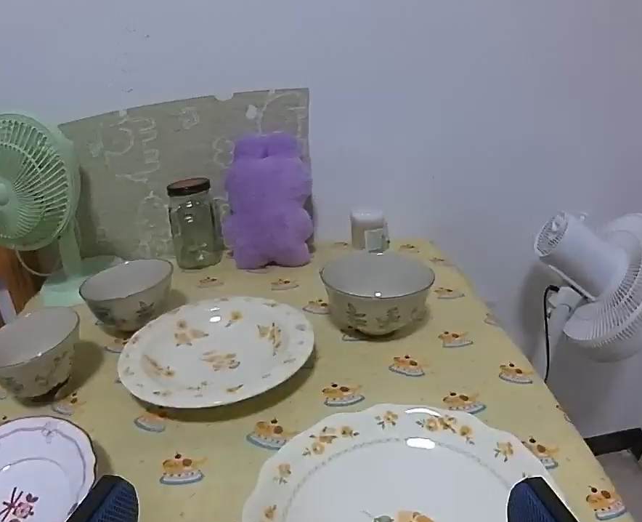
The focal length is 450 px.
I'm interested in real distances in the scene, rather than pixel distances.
- Euclidean distance the spot at pixel column 163, row 486 to the spot at pixel column 600, row 29: 103 cm.
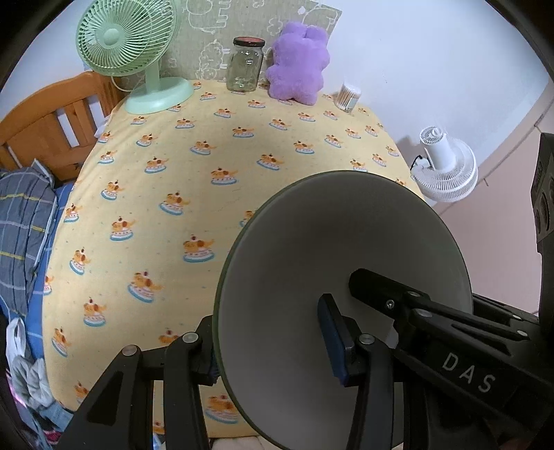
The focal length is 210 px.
- Euclidean distance the spot at pixel column 329, row 252 to the spot at pixel column 151, row 87: 52 cm.
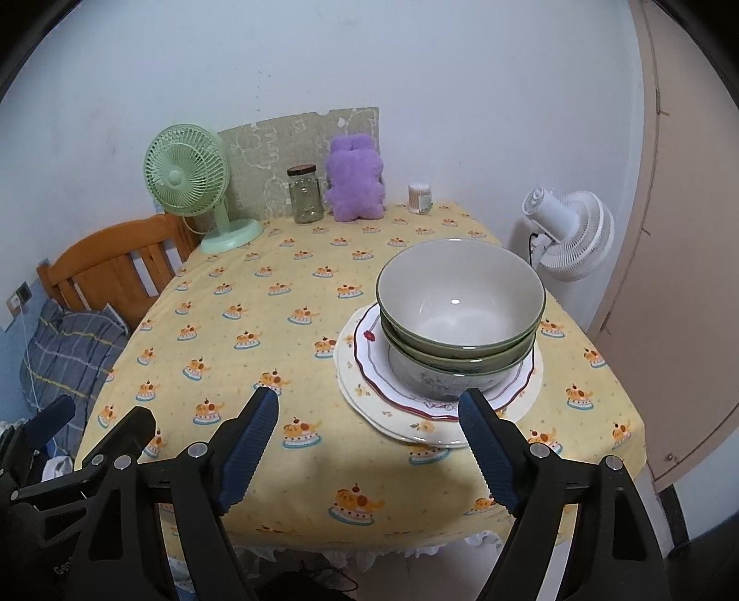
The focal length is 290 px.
- Euclidean distance the spot at pixel column 345, row 370 to the spot at pixel column 468, row 190: 71 cm.
